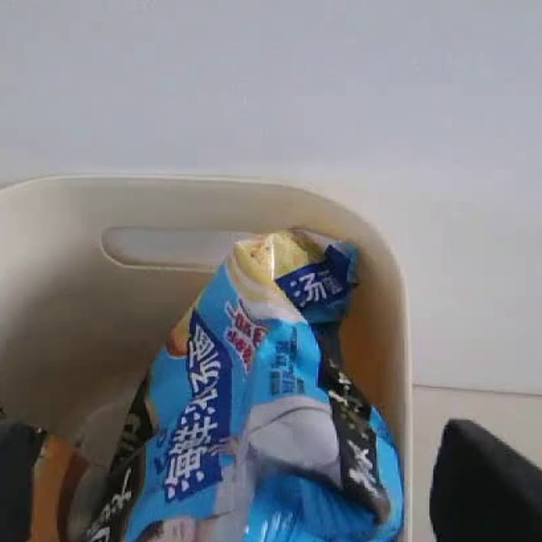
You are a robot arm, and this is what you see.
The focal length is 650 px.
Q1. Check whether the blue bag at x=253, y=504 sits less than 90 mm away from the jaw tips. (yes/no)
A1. Yes

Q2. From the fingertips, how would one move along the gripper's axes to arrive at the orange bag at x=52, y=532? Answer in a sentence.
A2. For the tool tip to get to the orange bag at x=52, y=532, move it 64 mm left, 90 mm down and 87 mm forward.

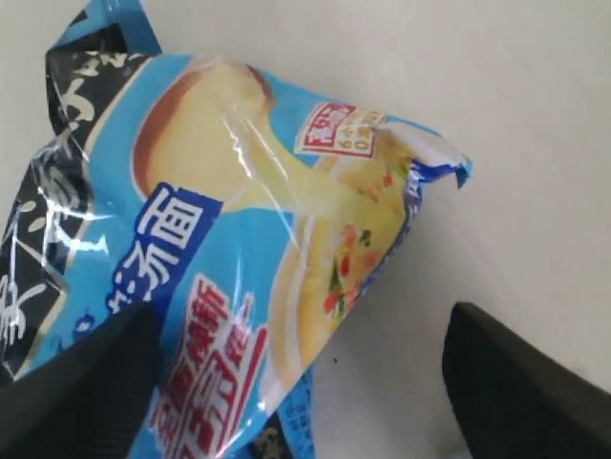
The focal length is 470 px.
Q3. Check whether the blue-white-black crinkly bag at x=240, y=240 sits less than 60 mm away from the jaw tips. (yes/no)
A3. Yes

